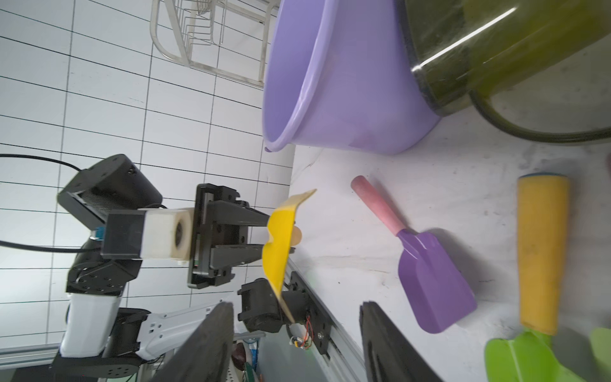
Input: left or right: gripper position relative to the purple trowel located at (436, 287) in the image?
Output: left
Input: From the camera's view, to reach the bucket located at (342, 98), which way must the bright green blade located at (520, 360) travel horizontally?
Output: left
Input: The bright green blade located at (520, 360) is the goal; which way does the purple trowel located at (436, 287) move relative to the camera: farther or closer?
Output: closer
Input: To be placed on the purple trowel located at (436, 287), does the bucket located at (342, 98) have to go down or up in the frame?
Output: down
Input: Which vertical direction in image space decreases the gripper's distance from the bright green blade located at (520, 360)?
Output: down
